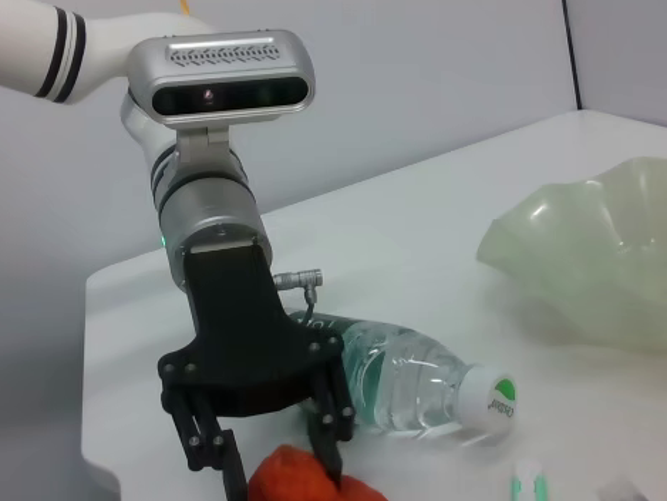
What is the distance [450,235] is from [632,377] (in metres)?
0.295

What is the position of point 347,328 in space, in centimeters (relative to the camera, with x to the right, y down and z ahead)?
(0.8, 4.5, 49.9)

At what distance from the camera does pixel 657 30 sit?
0.844 m

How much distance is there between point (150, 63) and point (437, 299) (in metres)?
0.301

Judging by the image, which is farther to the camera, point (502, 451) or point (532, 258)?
point (532, 258)

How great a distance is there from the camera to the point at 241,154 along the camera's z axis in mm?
968

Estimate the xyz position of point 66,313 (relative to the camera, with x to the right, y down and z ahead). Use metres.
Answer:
(-0.292, 0.069, 0.940)

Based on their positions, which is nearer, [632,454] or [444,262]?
[632,454]

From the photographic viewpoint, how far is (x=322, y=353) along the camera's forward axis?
1.308 ft

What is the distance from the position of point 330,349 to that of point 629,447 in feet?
0.518

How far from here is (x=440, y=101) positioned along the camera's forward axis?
0.992 metres

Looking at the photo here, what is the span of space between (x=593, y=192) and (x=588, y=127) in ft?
1.137

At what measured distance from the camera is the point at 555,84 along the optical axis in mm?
1013

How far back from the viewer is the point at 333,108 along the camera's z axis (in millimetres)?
972

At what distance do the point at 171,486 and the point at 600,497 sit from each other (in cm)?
24.0

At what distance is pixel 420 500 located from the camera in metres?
0.428

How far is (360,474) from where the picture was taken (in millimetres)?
461

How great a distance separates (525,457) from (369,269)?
0.314m

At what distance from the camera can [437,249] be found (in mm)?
738

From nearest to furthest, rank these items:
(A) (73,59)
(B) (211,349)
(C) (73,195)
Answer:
(B) (211,349), (A) (73,59), (C) (73,195)

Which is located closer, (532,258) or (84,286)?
(532,258)

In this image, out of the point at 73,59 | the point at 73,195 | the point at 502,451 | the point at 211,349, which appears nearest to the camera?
the point at 211,349

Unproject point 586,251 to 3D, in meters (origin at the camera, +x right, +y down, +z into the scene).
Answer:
(0.179, 0.001, 0.614)
